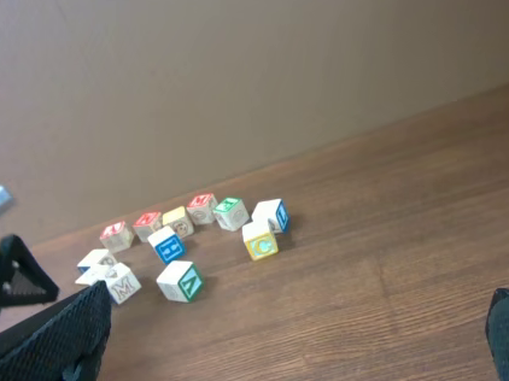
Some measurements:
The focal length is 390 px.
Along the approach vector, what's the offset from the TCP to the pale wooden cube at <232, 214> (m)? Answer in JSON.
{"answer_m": 0.348}
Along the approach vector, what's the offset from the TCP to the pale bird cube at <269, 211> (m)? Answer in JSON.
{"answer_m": 0.316}
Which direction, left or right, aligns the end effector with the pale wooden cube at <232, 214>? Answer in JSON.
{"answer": "left"}
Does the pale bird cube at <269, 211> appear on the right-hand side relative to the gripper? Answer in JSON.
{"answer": false}
